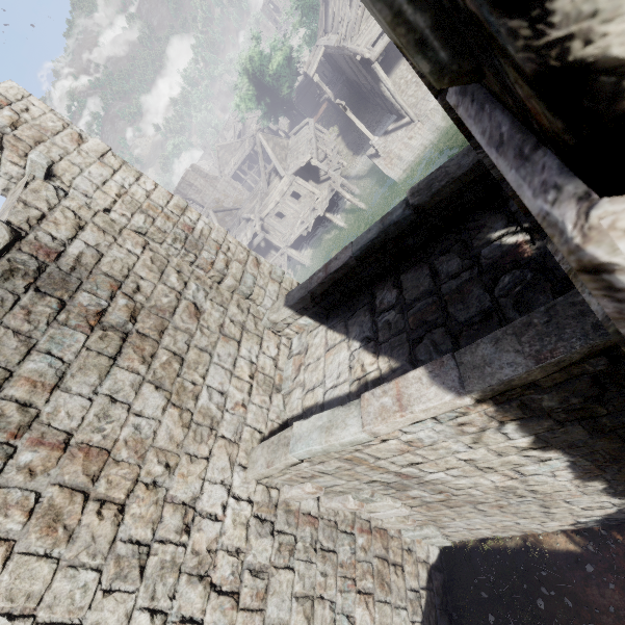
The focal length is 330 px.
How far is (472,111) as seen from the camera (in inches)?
28.4

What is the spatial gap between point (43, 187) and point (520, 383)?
7142 millimetres

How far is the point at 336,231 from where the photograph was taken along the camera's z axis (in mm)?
27876

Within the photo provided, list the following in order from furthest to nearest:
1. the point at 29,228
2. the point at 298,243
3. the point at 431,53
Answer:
the point at 298,243 > the point at 29,228 > the point at 431,53

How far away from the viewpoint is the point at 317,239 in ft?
99.5

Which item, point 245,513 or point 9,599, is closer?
point 9,599

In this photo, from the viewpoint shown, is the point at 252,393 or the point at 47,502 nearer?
the point at 47,502

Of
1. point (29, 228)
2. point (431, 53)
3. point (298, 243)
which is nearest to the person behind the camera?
point (431, 53)

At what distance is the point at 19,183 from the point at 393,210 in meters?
6.30

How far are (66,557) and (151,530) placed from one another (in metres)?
0.92

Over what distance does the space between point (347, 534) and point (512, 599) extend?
3466mm

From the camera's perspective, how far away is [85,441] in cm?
421

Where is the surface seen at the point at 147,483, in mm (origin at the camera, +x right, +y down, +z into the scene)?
(-2266, 2332, 4478)

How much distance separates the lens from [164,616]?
395cm

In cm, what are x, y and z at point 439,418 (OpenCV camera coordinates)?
(129, 108, 342)

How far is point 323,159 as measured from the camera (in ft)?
106

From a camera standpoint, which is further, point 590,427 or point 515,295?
point 515,295

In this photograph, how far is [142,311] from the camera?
5.58m

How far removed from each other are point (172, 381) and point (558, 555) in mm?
7740

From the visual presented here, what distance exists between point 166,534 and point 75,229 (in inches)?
191

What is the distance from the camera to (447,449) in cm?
398

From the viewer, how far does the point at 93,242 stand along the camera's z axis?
5.51 m

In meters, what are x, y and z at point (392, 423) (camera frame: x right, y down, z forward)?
(0.84, 1.17, 3.52)
